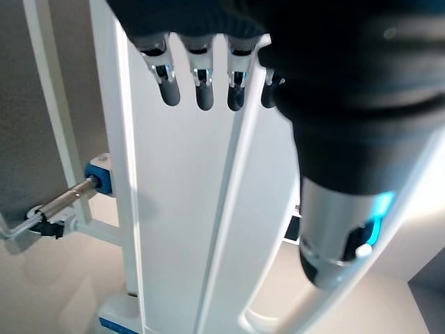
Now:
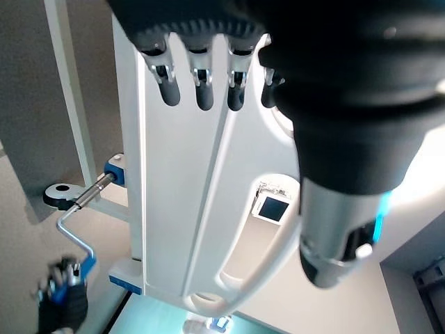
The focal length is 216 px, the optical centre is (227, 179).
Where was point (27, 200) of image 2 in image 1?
[4, 224]
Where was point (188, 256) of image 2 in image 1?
[201, 288]
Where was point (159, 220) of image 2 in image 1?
[159, 239]
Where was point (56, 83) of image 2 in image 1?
[41, 86]
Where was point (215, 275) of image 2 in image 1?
[240, 314]
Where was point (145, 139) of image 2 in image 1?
[135, 116]
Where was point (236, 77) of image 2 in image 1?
on the gripper
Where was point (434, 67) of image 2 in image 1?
on the gripper
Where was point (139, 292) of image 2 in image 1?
out of view
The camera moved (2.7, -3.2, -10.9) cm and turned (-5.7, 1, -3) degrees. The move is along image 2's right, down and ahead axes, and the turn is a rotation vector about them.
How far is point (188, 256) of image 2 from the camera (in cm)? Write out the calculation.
In image 1: (201, 288)
Lens distortion: small
Without the rotation = (201, 288) rotated by (5.7, -1, 3) degrees = (193, 261)
Shift in x = 193 − 188 = 5 px, too small to triangulate
Estimated depth ≈ 43.3 cm
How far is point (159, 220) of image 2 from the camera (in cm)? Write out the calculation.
In image 1: (159, 239)
Lens distortion: small
Without the rotation = (159, 239) rotated by (5.7, -1, 3) degrees = (154, 213)
Shift in y = 213 − 220 = -7 px, too small to triangulate
Estimated depth ≈ 40.7 cm
